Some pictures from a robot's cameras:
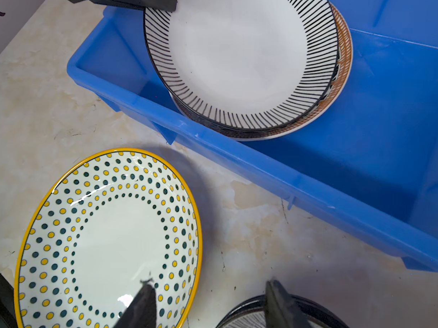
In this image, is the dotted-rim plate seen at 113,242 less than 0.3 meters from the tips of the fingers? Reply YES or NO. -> YES
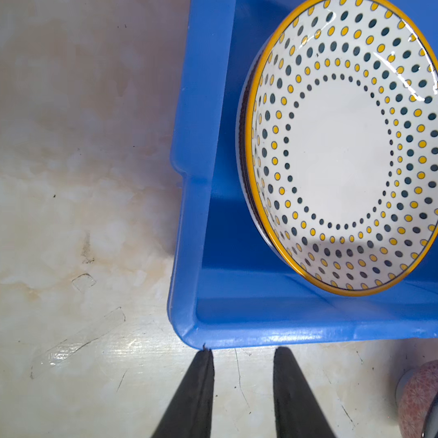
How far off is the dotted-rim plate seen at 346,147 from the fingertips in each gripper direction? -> Right: 0.091 meters, then up: 0.030 meters, then forward: 0.165 meters
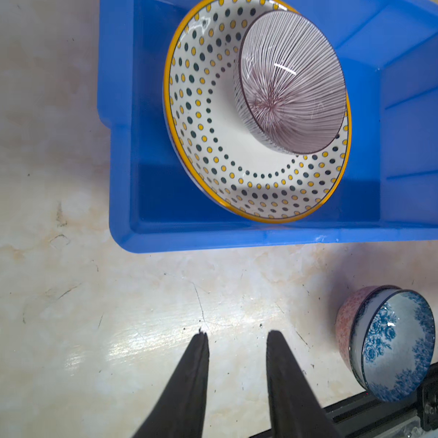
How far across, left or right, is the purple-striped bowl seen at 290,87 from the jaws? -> Right: 0.062 meters
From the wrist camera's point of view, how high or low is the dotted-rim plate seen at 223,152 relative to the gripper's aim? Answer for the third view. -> Up: 0.028 meters
